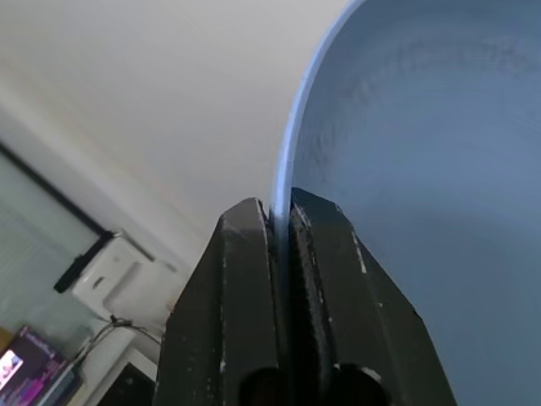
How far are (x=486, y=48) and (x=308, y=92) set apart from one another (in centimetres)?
8.8

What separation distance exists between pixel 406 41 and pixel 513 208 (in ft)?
0.20

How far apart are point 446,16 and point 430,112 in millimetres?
28

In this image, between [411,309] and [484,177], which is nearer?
[411,309]

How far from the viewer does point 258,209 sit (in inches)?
3.43

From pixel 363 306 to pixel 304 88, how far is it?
45 mm

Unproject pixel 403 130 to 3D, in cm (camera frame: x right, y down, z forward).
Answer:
(3.6, -2.0, 14.3)

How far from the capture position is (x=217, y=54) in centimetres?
88.9

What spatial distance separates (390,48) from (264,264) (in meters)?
0.09

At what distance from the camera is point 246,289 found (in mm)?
69

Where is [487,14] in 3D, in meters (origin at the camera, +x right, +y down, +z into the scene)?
(0.064, -0.056, 0.154)

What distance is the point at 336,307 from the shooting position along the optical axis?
0.222 ft

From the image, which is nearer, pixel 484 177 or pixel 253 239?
pixel 253 239

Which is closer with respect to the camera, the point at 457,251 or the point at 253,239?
the point at 253,239

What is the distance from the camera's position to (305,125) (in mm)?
110

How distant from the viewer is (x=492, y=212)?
15.6cm

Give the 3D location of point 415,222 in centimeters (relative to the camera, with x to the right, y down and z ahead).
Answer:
(3.8, 0.5, 13.8)

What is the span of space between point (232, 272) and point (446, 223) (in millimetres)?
91

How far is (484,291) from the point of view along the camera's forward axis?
142 millimetres

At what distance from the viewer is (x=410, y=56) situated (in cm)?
14.2

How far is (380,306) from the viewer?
69 millimetres
